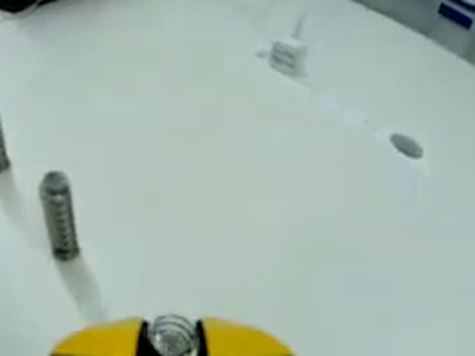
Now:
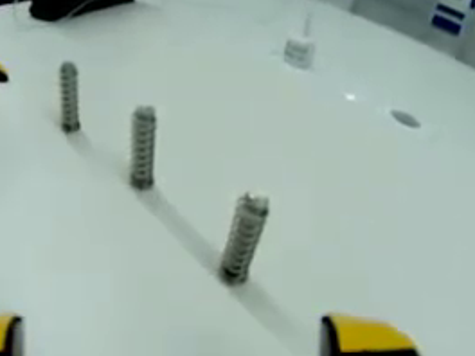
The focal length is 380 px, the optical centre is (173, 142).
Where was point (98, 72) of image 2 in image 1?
[53, 79]
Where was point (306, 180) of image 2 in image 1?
[271, 246]
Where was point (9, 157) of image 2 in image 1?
out of view
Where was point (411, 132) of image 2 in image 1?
[406, 162]
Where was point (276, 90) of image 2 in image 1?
[253, 109]
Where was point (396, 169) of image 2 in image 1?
[386, 224]
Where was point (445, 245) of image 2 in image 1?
[429, 333]
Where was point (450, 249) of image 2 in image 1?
[435, 338]
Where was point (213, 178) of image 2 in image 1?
[153, 245]
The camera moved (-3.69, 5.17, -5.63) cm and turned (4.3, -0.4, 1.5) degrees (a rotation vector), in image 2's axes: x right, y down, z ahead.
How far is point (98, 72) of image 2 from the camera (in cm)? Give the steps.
Same point in image 1: (53, 79)
Lens distortion: too large to triangulate
Estimated depth ≈ 41.5 cm
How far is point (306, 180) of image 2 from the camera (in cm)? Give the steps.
Same point in image 1: (271, 246)
Lens distortion: too large to triangulate
Estimated depth ≈ 27.7 cm
